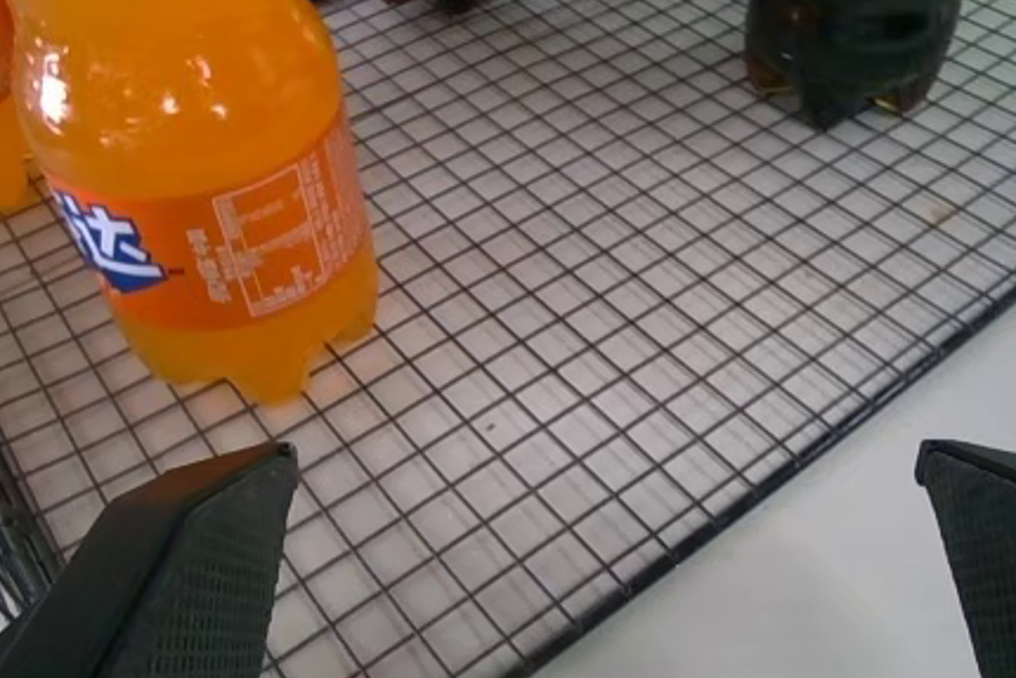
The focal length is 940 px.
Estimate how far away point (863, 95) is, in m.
0.276
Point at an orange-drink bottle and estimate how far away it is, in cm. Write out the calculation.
Position in the image: (185, 116)
Opposite edges: (23, 124), (332, 47)
Apparent size = √((332 - 23)² + (124 - 47)²) = 318 px
Real size ≈ 6.1 cm
Distance = focal length · real size / apparent size = 940 · 6.1 / 318 = 18.0 cm
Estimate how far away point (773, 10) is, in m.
0.271
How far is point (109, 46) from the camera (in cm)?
16.1
